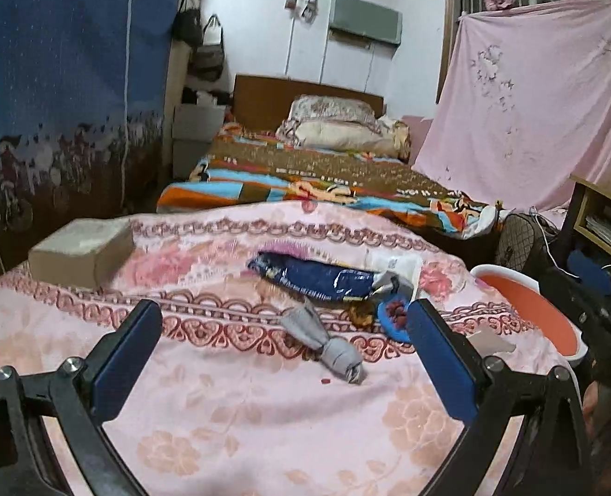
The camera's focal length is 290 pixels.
Q1. How far away from the viewer does the spot at (98, 260) sit? Answer in centimetres. Round it.
A1. 22 cm.

Q2. Would the spot at (171, 156) be farther from the viewpoint than the spot at (474, 362)? Return a boolean.
A2. True

Q3. distance from camera to the spot at (346, 459)? Answer in centimetres. Round it.
A3. 13 cm.

